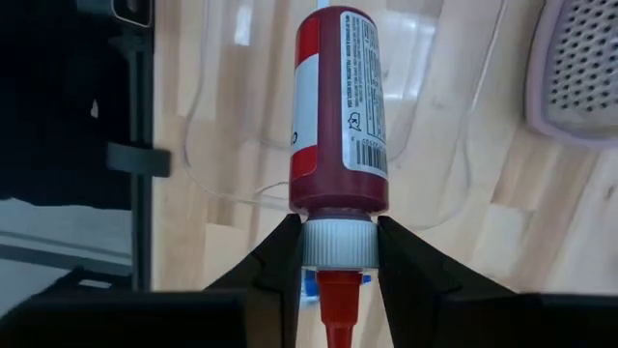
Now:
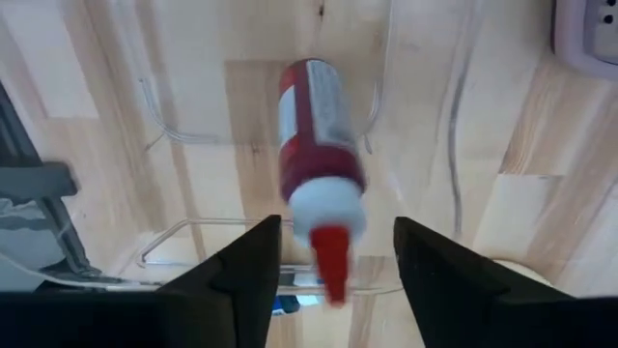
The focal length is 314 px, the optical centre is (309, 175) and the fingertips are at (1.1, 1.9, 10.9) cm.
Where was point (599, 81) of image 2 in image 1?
[554, 143]
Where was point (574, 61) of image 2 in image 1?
[537, 126]
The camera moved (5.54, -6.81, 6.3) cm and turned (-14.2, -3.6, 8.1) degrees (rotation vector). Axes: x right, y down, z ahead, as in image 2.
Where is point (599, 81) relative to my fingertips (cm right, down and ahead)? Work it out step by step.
Same point in image 1: (554, 143)
Lens distortion: small
Without the rotation = (554, 143) rotated by (14.2, 3.6, -8.1) degrees = (594, 15)
Parallax in y = 15 - 81 = -66 px
Pixels from centre = 15 - 175 = -160 px
Depth = (focal length * move down - pixels from centre * move ahead) / parallax = (314 * (-6.81) - (-160) * 6.3) / (-66) = (-2138.34 - (-1008)) / (-66) = -1130.34 / (-66) = 17.1 cm
Right of the camera ≈ 16.0 cm
Down from the camera ≈ -5.2 cm
From the fingertips = (right, down, depth) - fingertips = (16.0, -5.2, 17.1) - (1.1, 1.9, 10.9) = (14.9, -7.1, 6.2) cm
Would closing now pinch that exact spot? no
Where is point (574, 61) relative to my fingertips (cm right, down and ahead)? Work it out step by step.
Same point in image 1: (537, 126)
Lens distortion: small
Without the rotation = (537, 126) rotated by (14.2, 3.6, -8.1) degrees = (575, -3)
Parallax in y = -3 - 61 = -64 px
Pixels from centre = -3 - 175 = -178 px
Depth = (focal length * move down - pixels from centre * move ahead) / parallax = (314 * (-6.81) - (-178) * 6.3) / (-64) = (-2138.34 - (-1121.4)) / (-64) = -1016.94 / (-64) = 15.9 cm
Right of the camera ≈ 13.6 cm
Down from the camera ≈ -5.9 cm
From the fingertips = (right, down, depth) - fingertips = (13.6, -5.9, 15.9) - (1.1, 1.9, 10.9) = (12.5, -7.8, 5.0) cm
Would closing now pinch that exact spot? no
